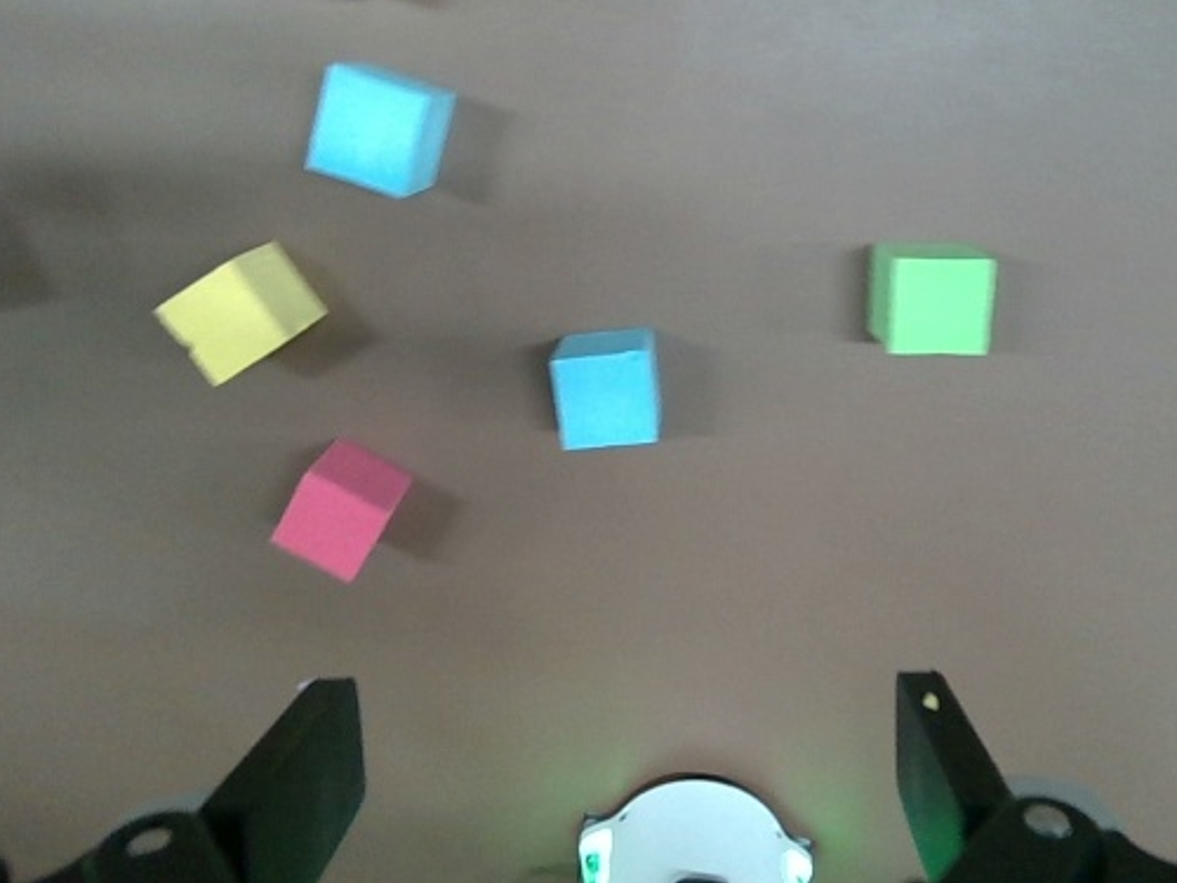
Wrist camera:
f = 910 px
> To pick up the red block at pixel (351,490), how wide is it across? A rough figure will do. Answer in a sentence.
The red block at pixel (351,490) measures 60mm across.
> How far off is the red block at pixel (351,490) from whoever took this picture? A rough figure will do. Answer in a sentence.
The z-distance from the camera to the red block at pixel (351,490) is 588mm.
